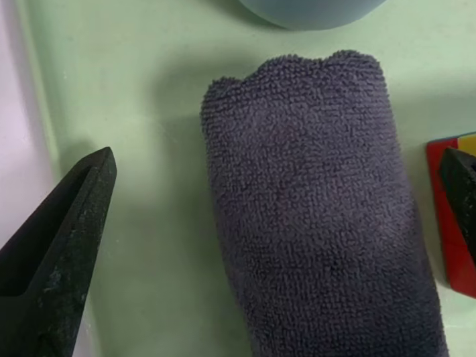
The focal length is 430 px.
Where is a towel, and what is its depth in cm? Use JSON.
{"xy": [316, 236], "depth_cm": 10.2}
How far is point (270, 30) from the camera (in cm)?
15.1
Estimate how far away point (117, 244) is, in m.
0.141
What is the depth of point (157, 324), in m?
0.142
